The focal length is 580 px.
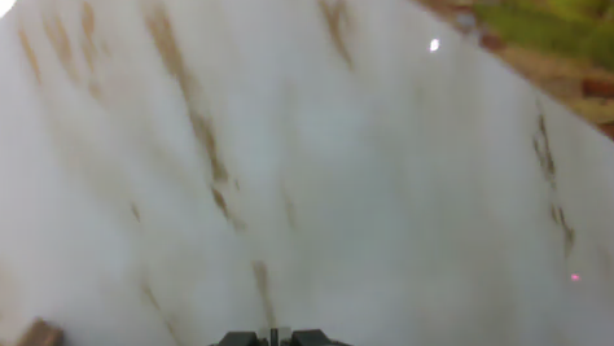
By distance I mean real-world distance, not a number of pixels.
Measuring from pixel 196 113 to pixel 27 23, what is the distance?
0.109 m

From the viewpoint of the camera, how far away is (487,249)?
322 millimetres

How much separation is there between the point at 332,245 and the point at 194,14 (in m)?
0.151

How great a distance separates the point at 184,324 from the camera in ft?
1.040

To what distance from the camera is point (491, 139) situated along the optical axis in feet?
1.073

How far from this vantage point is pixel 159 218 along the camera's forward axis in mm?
321

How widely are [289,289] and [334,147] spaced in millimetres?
82

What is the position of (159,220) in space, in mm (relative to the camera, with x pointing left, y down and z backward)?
(82, 27, -321)

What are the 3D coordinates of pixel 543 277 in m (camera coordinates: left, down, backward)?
(-0.127, 0.056, -0.321)

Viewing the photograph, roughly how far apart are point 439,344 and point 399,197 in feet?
0.266

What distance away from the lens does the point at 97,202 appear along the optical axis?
1.056 ft

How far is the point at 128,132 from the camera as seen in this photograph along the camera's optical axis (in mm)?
325

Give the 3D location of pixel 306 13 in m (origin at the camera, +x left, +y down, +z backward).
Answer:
(0.000, -0.090, -0.332)

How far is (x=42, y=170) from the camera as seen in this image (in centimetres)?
32.3

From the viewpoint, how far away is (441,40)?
0.332 m

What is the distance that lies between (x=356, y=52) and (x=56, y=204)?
188mm

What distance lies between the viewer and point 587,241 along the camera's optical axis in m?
0.323

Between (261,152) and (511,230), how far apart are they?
14.3 centimetres
